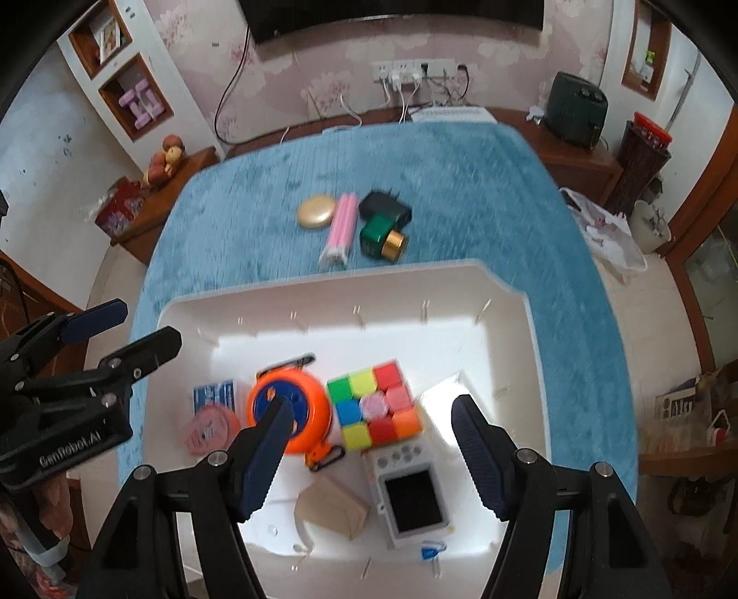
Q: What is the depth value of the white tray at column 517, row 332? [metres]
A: The depth is 0.183 m.
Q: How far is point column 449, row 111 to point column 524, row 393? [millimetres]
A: I get 1099 mm.
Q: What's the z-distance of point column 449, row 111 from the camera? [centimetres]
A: It's 83.1 cm away.
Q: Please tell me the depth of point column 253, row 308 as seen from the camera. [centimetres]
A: About 23.8 cm.
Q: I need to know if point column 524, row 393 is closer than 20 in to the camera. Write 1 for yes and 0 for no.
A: 1
